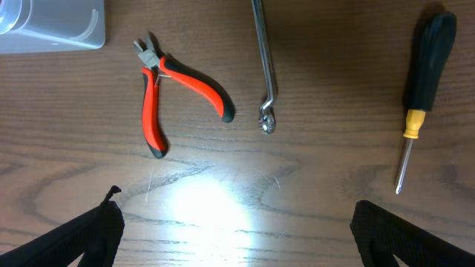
Measuring horizontal pixel position from the image's left edge, is the black-and-yellow screwdriver at <434, 44> nearer to that edge than the pliers at <182, 73>?
No.
If the pliers at <182, 73> were nudged slightly to the right from the camera's view, would the pliers at <182, 73> and the black-and-yellow screwdriver at <434, 44> end up closer together or further apart?
Closer together.
